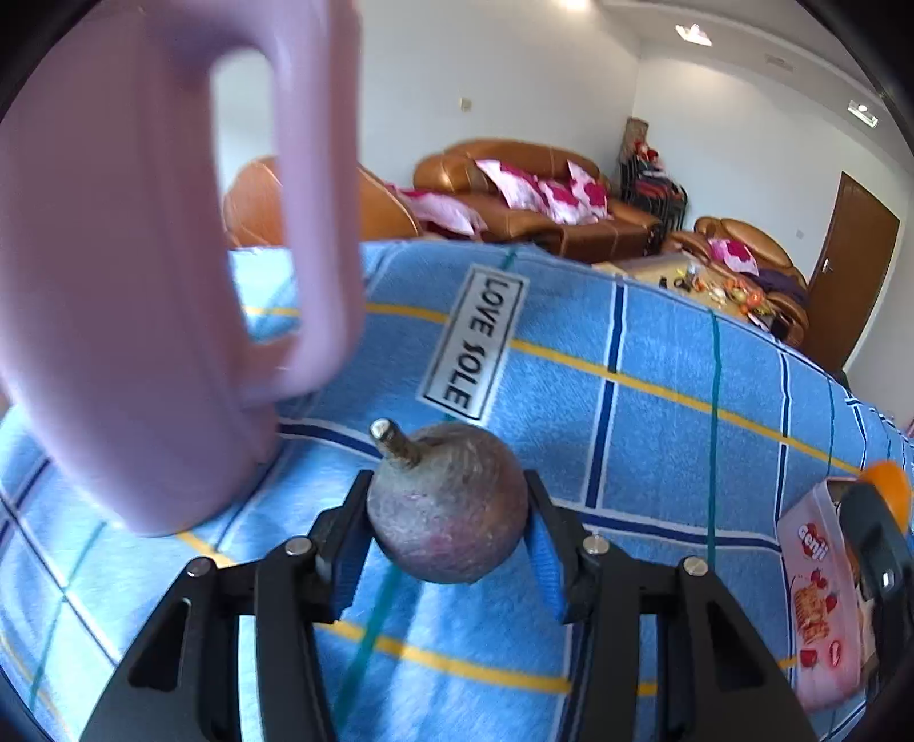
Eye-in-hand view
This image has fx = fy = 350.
closer to camera: the round purple-brown fruit at (452,514) or the blue checked cloth at (657,434)?
A) the round purple-brown fruit B) the blue checked cloth
A) the round purple-brown fruit
Let me know whether the round purple-brown fruit at (452,514) exceeds 4 inches in width.
A) No B) Yes
A) No
